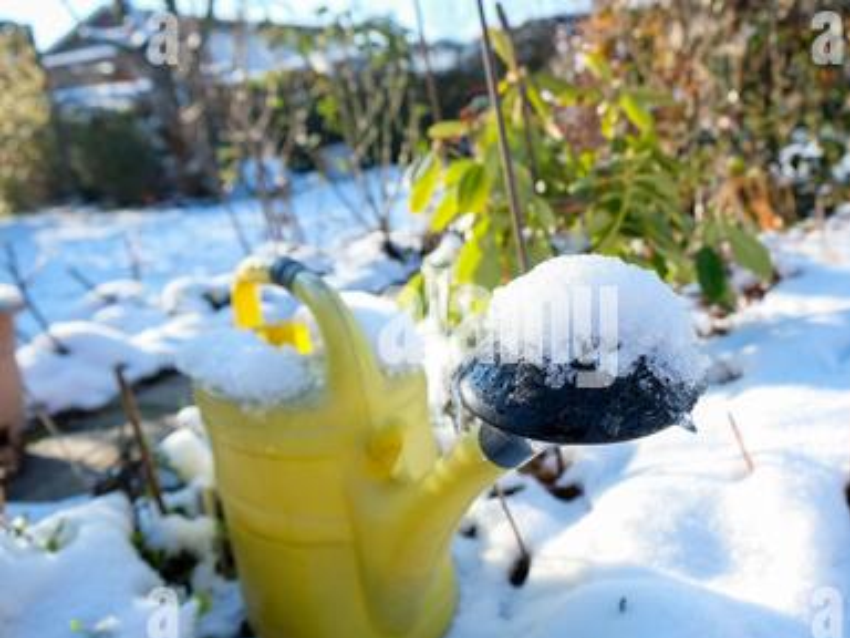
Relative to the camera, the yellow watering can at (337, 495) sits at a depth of 89.3 centimeters.
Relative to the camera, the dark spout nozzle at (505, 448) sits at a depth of 72.8 centimeters.
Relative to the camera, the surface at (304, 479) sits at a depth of 88.7 centimeters.
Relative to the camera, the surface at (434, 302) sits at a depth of 114.2 centimeters.
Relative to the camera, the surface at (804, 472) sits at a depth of 101.0 centimeters.
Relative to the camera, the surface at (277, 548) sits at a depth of 92.8 centimeters.
